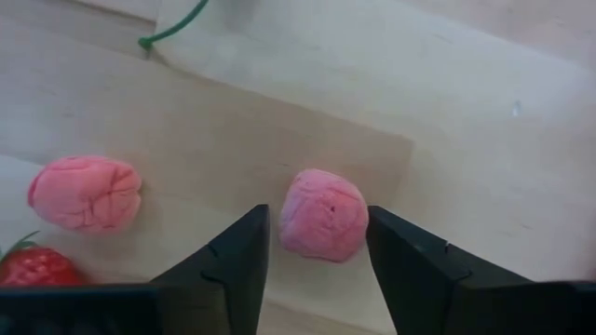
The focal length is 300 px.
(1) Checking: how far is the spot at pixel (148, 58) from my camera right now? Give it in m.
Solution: 0.102 metres
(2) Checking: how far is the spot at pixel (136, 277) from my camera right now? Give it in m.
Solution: 0.112 metres
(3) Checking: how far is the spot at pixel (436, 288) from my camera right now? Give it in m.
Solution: 0.064 metres
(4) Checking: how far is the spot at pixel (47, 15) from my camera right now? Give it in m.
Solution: 0.098 metres
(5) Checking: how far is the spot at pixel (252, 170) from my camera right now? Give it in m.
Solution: 0.110 metres
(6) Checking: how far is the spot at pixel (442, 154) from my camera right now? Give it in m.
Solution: 0.115 metres
